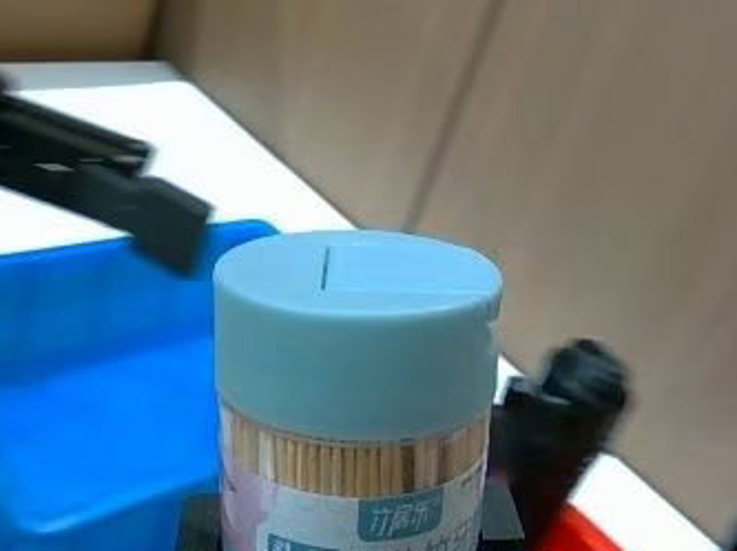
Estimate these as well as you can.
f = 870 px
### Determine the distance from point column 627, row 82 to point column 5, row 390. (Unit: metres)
0.411 m

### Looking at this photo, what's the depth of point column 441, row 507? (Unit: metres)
0.132 m

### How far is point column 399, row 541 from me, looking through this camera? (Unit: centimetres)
13.0 cm

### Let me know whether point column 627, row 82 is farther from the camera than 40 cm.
Yes

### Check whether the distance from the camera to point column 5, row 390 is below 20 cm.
No

